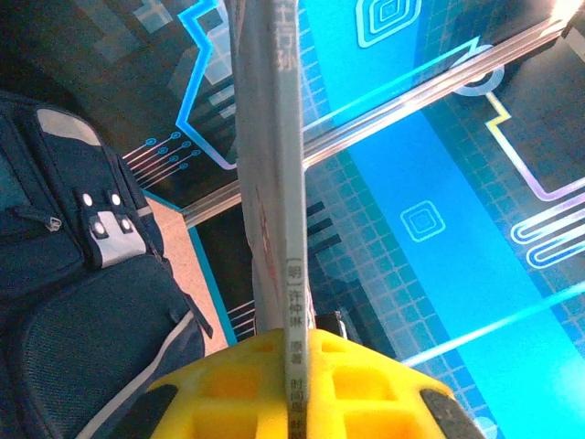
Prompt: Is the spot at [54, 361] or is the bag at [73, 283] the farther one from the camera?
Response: The bag at [73, 283], I'd say.

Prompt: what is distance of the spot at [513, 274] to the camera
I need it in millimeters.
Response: Around 691 millimeters.

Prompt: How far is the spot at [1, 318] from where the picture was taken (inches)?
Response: Depth: 9.9 inches.

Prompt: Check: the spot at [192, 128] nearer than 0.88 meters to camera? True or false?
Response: True.

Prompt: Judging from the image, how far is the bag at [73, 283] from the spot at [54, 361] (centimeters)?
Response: Roughly 7.1 centimeters in a straight line.

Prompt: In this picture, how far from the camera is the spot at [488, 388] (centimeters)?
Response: Looks like 66.4 centimeters.

